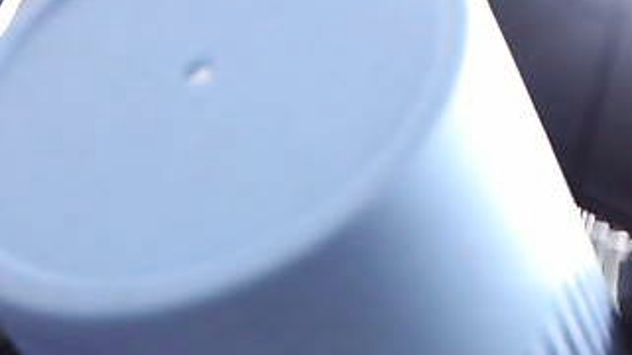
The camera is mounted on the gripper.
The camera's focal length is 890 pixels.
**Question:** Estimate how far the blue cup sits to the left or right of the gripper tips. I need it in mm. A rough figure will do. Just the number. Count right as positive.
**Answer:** -6

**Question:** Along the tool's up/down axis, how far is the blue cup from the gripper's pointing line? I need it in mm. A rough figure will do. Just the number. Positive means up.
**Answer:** 31

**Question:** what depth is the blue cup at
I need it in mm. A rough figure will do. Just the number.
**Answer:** 79

